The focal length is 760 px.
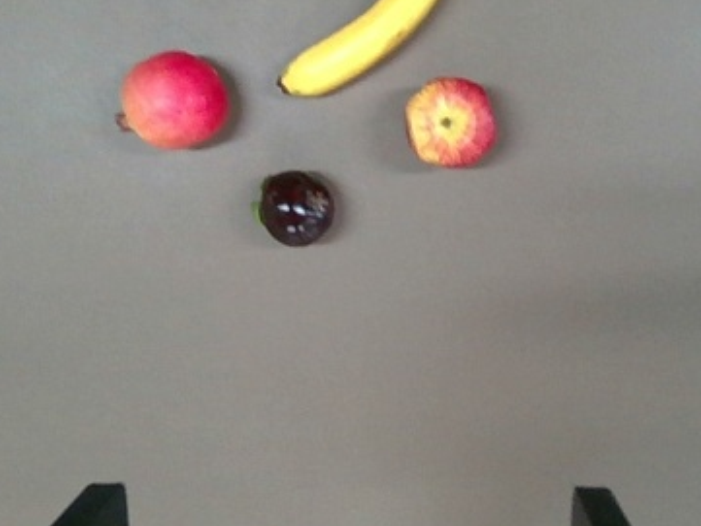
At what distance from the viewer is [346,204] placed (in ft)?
2.073

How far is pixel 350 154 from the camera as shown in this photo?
62.4 centimetres

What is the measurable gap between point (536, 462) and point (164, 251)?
0.372 metres

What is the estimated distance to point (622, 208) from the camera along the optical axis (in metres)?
0.608

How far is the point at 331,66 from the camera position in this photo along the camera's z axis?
57.6 centimetres

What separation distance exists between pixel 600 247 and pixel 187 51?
1.242 ft

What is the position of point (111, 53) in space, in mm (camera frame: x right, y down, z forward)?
(-197, -174, 629)

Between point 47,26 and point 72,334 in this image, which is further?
point 72,334

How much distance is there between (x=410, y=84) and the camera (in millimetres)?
609

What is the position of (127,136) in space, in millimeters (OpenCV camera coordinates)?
(-187, -106, 640)

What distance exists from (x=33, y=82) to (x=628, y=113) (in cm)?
49.3

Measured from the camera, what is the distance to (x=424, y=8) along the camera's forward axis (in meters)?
0.565

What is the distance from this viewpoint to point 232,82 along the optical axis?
2.047 feet

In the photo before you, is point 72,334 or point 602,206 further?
point 72,334

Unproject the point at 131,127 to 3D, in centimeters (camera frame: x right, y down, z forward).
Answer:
(-16.9, -10.5, 58.9)

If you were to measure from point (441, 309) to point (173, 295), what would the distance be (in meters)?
0.231

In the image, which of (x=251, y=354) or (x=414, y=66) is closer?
(x=414, y=66)

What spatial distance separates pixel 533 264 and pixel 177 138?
304 millimetres

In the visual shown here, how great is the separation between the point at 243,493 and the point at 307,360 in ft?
0.458

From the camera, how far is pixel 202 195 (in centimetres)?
64.3

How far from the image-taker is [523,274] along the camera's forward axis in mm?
626
